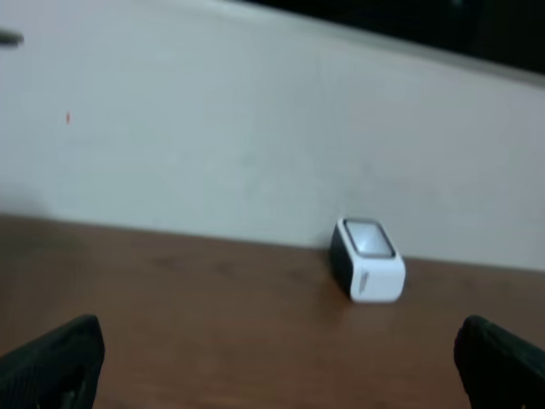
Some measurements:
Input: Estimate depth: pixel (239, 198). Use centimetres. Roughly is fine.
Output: Its depth is about 62 centimetres.
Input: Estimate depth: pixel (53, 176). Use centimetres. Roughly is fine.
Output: Its depth is about 57 centimetres.
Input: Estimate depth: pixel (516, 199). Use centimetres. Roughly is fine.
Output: Its depth is about 71 centimetres.
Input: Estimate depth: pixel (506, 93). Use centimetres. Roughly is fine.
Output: Its depth is about 63 centimetres.
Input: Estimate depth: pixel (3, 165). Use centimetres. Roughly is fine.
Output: Its depth is about 55 centimetres.
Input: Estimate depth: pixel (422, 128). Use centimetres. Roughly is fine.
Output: Its depth is about 63 centimetres.
